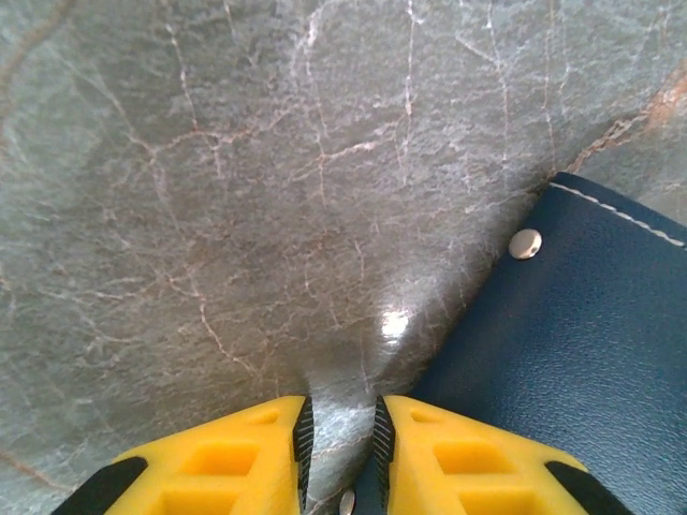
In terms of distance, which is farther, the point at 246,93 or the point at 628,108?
the point at 628,108

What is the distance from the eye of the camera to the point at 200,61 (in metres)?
0.061

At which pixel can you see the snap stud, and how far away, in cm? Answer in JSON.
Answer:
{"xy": [525, 244], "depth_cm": 8.7}

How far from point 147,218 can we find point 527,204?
0.242 ft

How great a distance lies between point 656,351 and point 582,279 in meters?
0.019

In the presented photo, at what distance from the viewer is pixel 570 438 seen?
0.084m

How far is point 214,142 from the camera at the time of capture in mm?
66

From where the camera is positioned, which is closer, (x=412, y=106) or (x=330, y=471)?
(x=412, y=106)

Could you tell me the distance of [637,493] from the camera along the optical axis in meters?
0.080

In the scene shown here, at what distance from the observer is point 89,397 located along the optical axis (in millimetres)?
76

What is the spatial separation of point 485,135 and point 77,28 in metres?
0.067

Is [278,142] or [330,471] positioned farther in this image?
[330,471]

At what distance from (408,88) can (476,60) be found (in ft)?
0.044

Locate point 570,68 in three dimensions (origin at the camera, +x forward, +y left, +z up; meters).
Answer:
(0.079, -0.044, 0.036)

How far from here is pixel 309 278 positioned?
0.263ft

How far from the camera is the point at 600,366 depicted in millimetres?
84

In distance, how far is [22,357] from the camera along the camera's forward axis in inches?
2.74

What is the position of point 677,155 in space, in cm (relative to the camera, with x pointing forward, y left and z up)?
(9.6, -7.8, 2.4)
